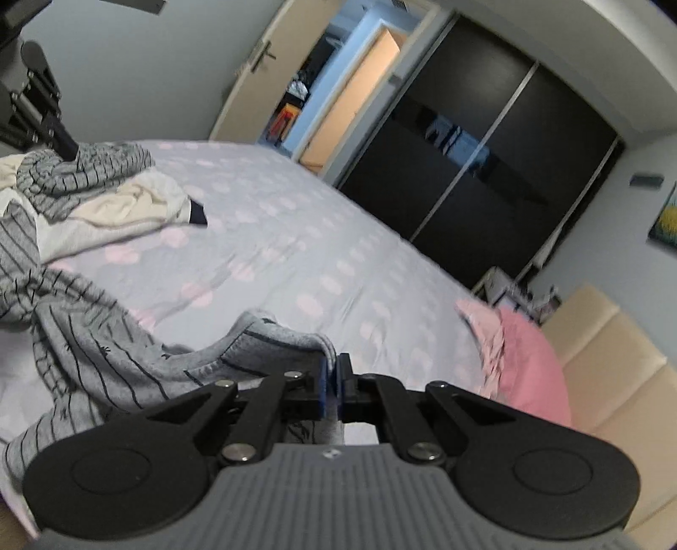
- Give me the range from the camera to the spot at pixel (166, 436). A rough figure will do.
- Somewhere near 6 cm.
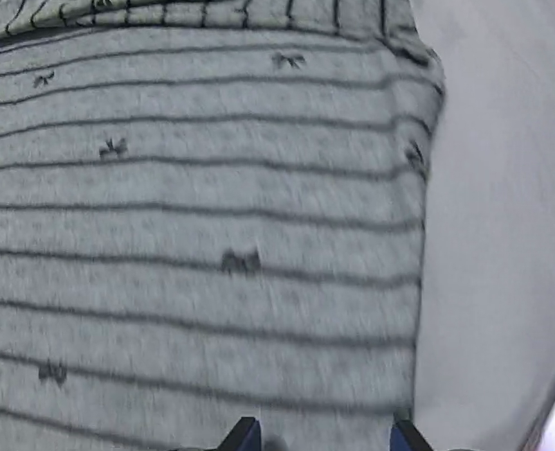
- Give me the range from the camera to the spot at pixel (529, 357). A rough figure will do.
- Somewhere near 16 cm.
